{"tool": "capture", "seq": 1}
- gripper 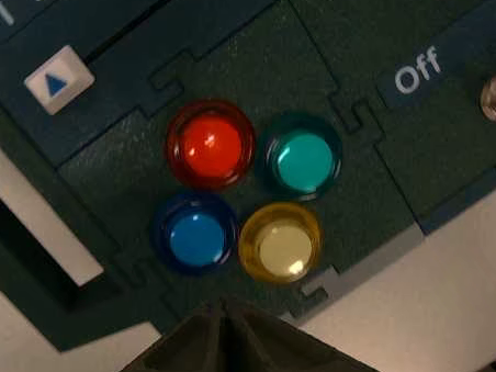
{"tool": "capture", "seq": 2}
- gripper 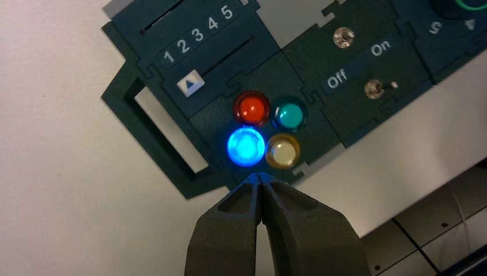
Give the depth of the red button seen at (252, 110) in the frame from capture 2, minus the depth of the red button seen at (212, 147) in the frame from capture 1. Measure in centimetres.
4.5
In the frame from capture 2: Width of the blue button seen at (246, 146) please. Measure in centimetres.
3.4
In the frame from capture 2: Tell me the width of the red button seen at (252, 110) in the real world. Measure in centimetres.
3.1
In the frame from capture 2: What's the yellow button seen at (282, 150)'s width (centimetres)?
2.9
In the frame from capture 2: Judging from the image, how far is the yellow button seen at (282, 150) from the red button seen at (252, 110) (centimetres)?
4.5
